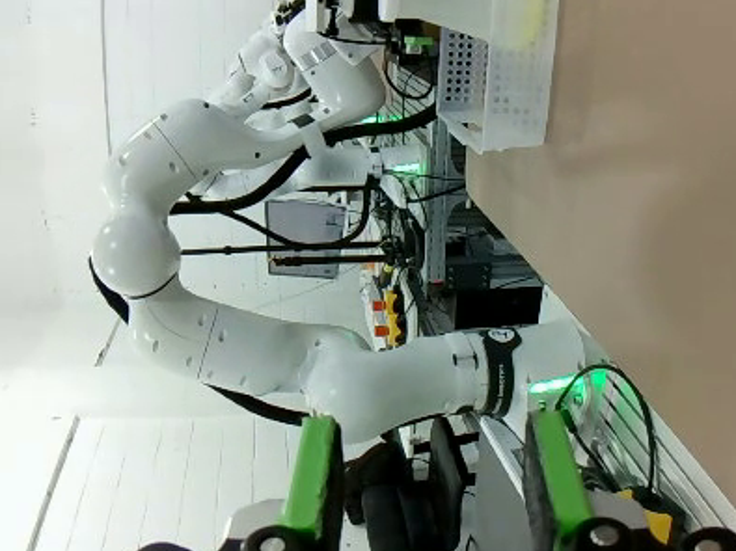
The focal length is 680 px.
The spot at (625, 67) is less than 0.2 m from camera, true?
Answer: No.
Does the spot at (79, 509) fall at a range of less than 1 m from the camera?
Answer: No.
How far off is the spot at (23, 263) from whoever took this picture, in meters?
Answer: 4.6 m.
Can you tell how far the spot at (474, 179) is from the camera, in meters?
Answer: 1.0 m.
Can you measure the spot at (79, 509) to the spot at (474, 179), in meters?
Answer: 2.8 m.
